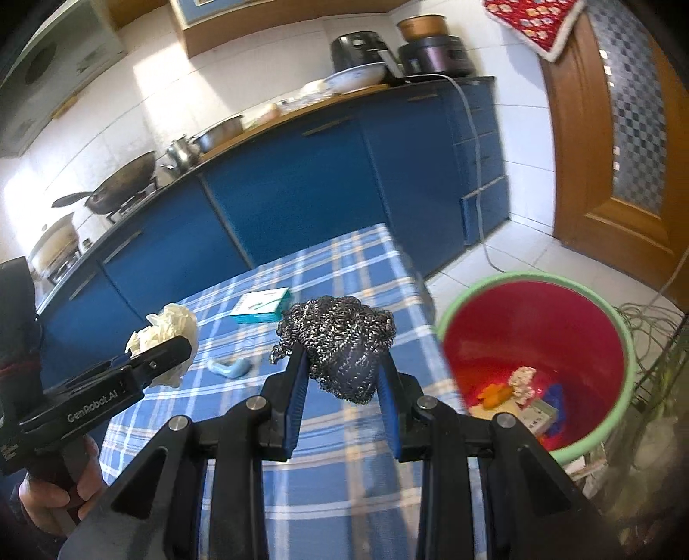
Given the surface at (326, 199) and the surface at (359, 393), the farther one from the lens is the surface at (326, 199).
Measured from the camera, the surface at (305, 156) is six hundred fifty-two millimetres away.
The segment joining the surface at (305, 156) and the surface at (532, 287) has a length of six hundred eighteen millimetres.
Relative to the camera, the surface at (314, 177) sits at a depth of six hundred eighty-nine millimetres.
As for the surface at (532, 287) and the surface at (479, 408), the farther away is the surface at (479, 408).
